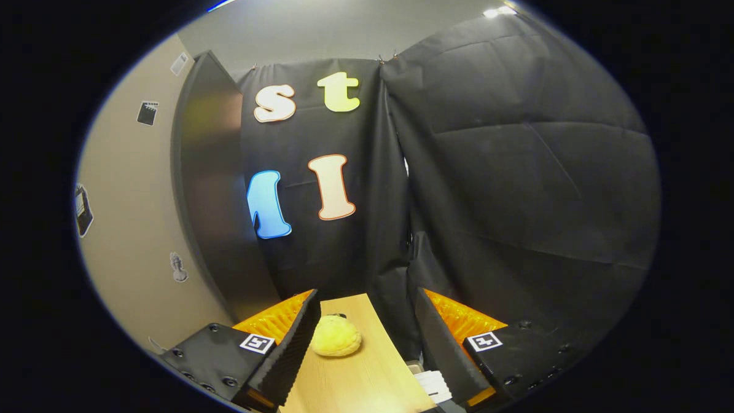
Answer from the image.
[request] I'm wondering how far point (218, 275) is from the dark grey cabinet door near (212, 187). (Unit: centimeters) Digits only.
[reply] 19.4
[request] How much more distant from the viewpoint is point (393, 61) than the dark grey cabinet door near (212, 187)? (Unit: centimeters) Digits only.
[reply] 45.3
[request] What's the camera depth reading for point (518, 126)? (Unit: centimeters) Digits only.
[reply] 34.9
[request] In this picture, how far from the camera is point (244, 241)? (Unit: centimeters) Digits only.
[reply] 43.9
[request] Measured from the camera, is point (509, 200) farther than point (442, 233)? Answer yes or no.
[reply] no
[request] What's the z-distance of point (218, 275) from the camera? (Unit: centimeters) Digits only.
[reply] 25.7
